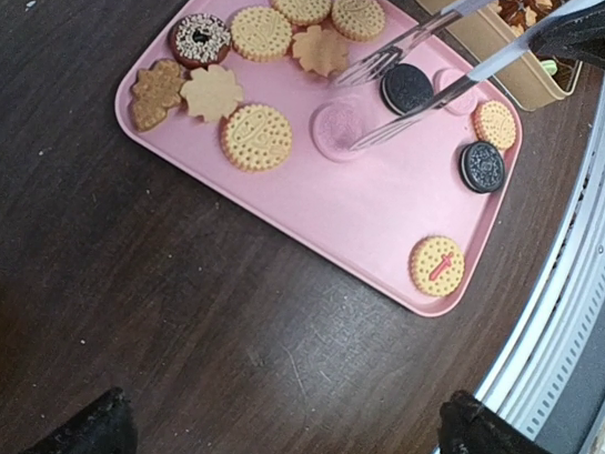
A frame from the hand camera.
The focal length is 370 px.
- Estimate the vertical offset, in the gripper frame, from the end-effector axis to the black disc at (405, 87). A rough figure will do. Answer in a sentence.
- The gripper's vertical error to the black disc at (405, 87), expressed in its own frame, is 7 cm up.
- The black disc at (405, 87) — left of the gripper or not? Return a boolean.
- False
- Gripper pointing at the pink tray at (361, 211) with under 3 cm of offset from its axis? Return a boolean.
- False
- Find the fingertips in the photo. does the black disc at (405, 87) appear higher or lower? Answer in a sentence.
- In the photo, the black disc at (405, 87) appears higher than the fingertips.
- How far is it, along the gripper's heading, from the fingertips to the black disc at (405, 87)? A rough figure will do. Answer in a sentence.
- Ignoring sideways offset, the black disc at (405, 87) is ahead of the fingertips along the tool axis by 24 cm.
